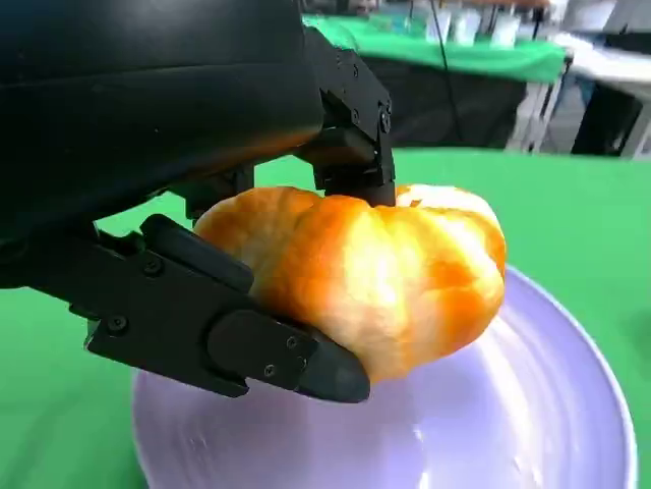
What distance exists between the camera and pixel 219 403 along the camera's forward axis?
0.165 m

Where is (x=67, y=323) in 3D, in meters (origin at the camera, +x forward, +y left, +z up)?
(0.207, 0.137, -0.040)

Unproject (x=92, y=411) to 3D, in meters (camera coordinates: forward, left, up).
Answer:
(0.164, 0.099, -0.068)

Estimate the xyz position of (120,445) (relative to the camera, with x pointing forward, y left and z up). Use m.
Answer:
(0.152, 0.081, -0.077)

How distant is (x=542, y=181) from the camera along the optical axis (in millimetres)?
418

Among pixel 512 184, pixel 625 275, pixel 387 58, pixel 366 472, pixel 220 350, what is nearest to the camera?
pixel 220 350

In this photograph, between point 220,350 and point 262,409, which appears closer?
point 220,350

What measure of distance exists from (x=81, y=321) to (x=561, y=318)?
9.71 inches

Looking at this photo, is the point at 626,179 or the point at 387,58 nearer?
the point at 626,179

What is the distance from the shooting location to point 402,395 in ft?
0.572

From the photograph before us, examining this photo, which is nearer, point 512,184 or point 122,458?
point 122,458

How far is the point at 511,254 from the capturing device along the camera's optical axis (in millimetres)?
289

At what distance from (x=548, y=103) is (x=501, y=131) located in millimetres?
115

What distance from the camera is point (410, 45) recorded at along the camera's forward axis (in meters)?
0.812

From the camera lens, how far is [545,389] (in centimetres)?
17.7

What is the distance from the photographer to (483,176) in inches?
16.51

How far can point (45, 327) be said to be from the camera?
0.202 metres

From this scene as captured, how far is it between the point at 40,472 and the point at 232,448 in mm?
68

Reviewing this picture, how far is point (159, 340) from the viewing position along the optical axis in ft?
0.261

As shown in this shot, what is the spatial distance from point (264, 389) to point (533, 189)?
0.342 meters

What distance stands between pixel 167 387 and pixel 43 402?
55 mm

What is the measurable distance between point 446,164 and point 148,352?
16.35 inches

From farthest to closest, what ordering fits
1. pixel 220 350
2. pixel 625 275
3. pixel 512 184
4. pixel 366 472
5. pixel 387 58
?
pixel 387 58, pixel 512 184, pixel 625 275, pixel 366 472, pixel 220 350
